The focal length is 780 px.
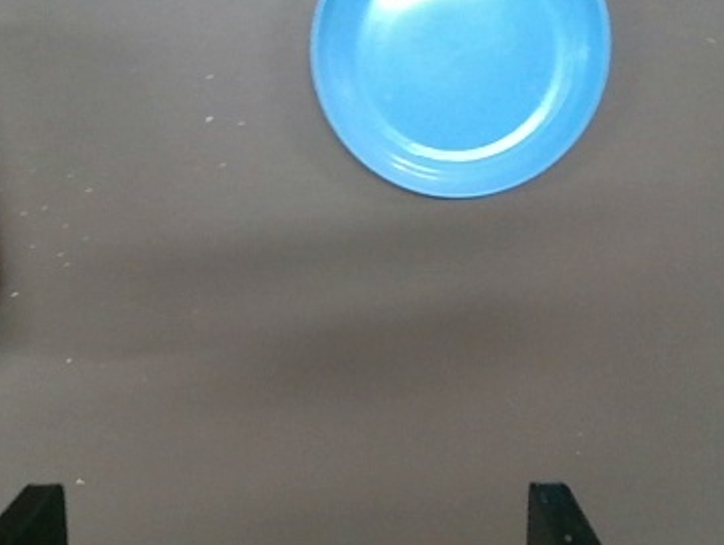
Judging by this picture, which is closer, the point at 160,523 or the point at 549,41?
the point at 549,41

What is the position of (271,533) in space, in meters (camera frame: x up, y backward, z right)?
(-0.205, -0.636, -0.072)

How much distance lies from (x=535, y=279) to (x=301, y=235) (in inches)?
6.87

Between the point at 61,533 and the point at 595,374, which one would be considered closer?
the point at 61,533

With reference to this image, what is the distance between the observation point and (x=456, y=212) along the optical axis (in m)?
0.565

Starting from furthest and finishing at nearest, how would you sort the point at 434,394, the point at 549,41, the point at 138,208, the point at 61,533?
the point at 434,394 > the point at 138,208 > the point at 549,41 > the point at 61,533

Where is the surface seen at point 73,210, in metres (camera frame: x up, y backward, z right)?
(0.045, -0.565, -0.211)

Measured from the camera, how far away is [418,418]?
60.9 centimetres

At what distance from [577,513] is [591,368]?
1.566ft

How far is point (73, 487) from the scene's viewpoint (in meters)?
0.626

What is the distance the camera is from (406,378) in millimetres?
600

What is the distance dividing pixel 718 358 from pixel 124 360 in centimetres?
44.8

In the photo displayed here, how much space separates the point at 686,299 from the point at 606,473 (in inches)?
5.87

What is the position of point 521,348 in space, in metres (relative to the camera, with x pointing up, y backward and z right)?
(-0.056, -0.593, 0.119)

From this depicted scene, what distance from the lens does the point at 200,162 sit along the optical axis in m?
0.555

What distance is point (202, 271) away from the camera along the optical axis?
577 millimetres

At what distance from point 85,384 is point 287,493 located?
17.7 cm

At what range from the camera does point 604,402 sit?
0.605 m

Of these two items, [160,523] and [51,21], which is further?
[160,523]

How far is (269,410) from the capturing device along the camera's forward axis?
0.607m

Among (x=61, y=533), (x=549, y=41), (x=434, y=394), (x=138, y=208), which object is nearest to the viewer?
(x=61, y=533)

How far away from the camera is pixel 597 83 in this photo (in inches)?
20.48
